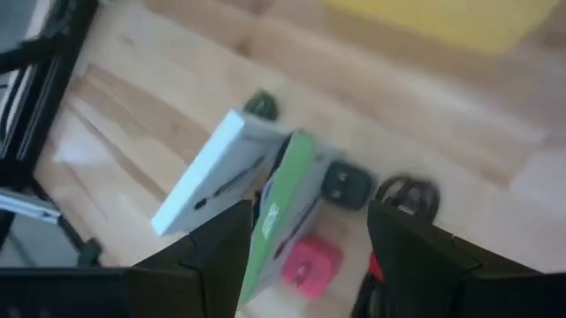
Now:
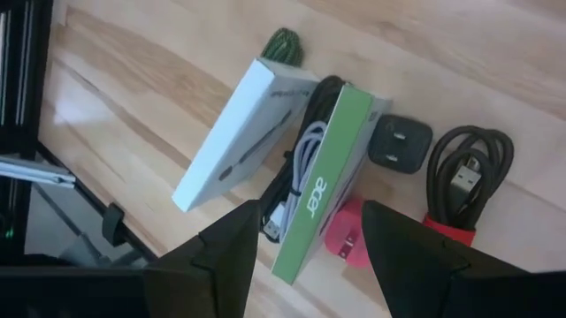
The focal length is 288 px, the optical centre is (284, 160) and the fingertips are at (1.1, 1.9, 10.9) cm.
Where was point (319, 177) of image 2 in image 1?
[273, 203]
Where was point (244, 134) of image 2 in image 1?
[218, 169]
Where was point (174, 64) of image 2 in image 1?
[172, 115]
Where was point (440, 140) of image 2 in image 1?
[382, 185]
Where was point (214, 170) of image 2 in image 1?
[189, 198]
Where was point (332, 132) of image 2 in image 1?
[285, 165]
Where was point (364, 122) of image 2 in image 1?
[310, 159]
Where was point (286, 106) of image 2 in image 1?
[258, 152]
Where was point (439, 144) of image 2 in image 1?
[381, 188]
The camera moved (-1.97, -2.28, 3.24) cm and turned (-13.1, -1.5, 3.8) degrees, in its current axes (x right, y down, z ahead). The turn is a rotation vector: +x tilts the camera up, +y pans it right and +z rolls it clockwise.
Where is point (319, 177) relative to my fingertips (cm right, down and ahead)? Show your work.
Same point in image 1: (273, 203)
Lens distortion: small
Without the rotation = (273, 203) rotated by (13.1, 1.5, -3.8) degrees = (281, 137)
Parallax in y = 137 - 177 = -40 px
Pixels from centre = 137 - 160 = -23 px
Depth = (focal length · move down - pixels from centre · move ahead) / parallax = (288 · (-2.28) - (-23) · 3.24) / (-40) = (-656.64 - (-74.52)) / (-40) = -582.12 / (-40) = 14.6 cm
Right of the camera = (x - centre x) · depth / focal length = (319 - 284) · 14.6 / 288 = 1.8 cm
Down from the camera = (y - centre y) · depth / focal length = (177 - 160) · 14.6 / 288 = 0.9 cm
From the fingertips = (right, down, depth) - fingertips = (1.8, 0.9, 14.6) - (1.1, 1.9, 10.9) = (0.7, -1.0, 3.7) cm
Between the fingers? no
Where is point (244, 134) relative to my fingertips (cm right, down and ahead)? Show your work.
Same point in image 1: (218, 169)
Lens distortion: small
Without the rotation = (218, 169) rotated by (13.1, 1.5, -3.8) degrees = (223, 107)
Parallax in y = 107 - 134 = -27 px
Pixels from centre = 107 - 160 = -53 px
Depth = (focal length · move down - pixels from centre · move ahead) / parallax = (288 · (-2.28) - (-53) · 3.24) / (-27) = (-656.64 - (-171.72)) / (-27) = -484.92 / (-27) = 18.0 cm
Right of the camera = (x - centre x) · depth / focal length = (244 - 284) · 18.0 / 288 = -2.5 cm
Down from the camera = (y - centre y) · depth / focal length = (134 - 160) · 18.0 / 288 = -1.6 cm
From the fingertips = (right, down, depth) - fingertips = (-2.5, -1.6, 18.0) - (1.1, 1.9, 10.9) = (-3.6, -3.5, 7.1) cm
Between the fingers? no
